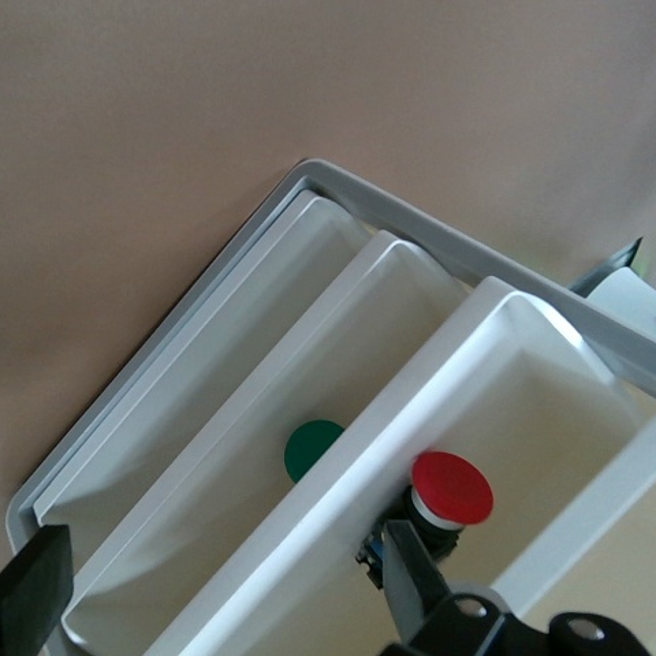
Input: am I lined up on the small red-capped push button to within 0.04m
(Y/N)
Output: N
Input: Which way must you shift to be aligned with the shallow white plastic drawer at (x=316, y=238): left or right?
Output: right
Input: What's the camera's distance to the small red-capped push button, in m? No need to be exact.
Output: about 0.24m
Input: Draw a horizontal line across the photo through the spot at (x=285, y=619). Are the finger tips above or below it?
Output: above
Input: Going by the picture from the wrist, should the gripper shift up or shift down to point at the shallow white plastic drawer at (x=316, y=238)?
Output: up
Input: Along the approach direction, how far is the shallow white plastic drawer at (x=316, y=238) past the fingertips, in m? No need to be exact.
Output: about 0.14m
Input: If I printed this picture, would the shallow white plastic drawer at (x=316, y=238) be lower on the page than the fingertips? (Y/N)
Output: N
